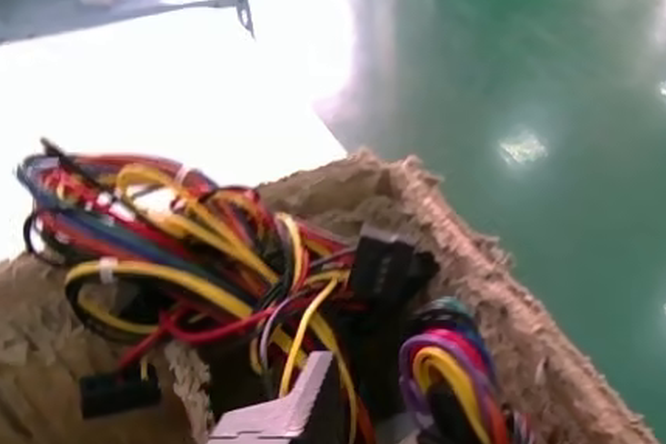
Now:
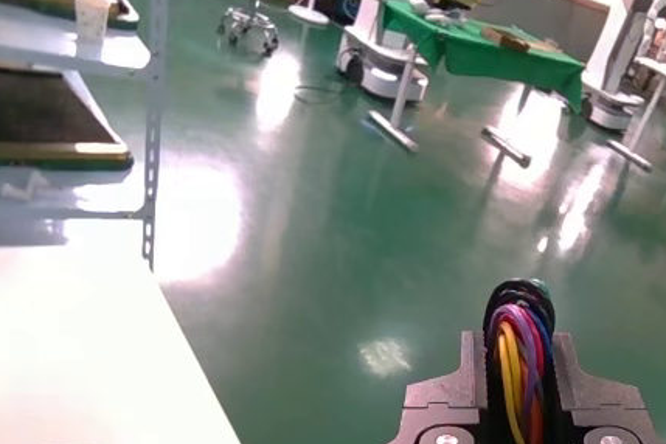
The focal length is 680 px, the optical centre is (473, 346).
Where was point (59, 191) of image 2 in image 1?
out of view
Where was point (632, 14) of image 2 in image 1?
out of view
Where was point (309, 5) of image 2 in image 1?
out of view
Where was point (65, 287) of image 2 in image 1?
[152, 62]
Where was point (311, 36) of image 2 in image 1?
out of view
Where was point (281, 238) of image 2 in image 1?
[392, 12]
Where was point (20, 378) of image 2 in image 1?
hidden
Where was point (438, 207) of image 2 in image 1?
out of view
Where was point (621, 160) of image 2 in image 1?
out of view
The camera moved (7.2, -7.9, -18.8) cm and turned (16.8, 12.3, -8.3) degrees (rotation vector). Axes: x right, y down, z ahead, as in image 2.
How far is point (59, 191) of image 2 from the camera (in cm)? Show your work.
Match in image 1: out of view, so can't triangulate
Estimated depth ≈ 157.3 cm
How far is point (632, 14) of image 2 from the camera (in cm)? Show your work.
Match in image 1: out of view, so can't triangulate
Estimated depth ≈ 526.3 cm
